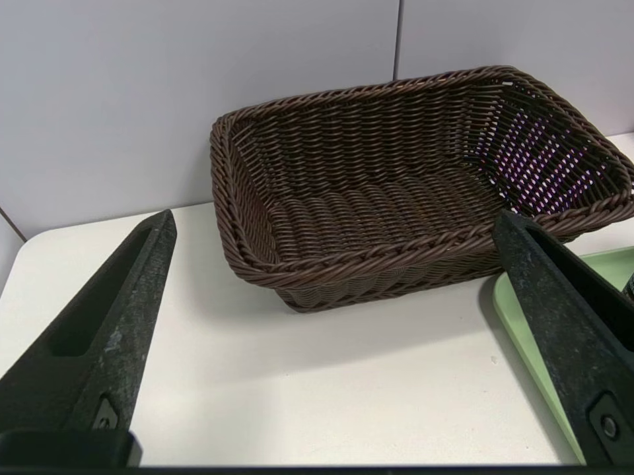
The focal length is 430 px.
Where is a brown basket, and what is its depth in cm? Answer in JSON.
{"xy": [368, 175], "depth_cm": 43.9}
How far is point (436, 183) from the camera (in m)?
0.437
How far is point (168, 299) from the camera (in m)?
0.379
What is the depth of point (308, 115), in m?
0.390
